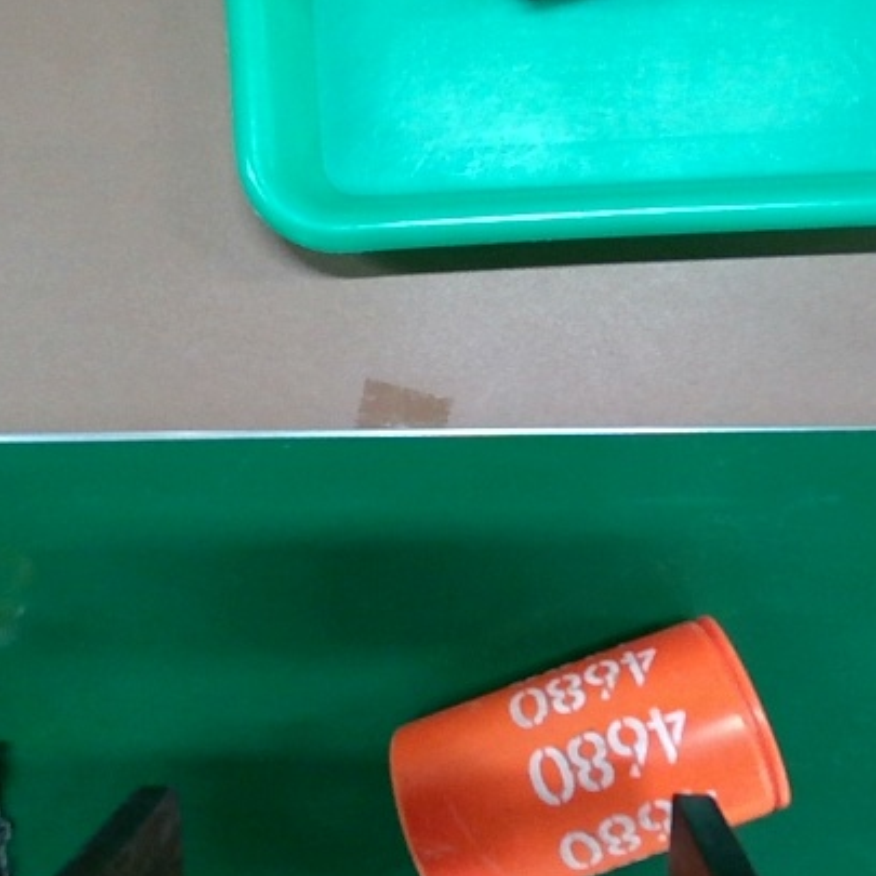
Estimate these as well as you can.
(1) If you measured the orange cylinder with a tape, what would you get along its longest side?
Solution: 8.3 centimeters
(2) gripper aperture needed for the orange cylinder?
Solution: 4.5 centimeters
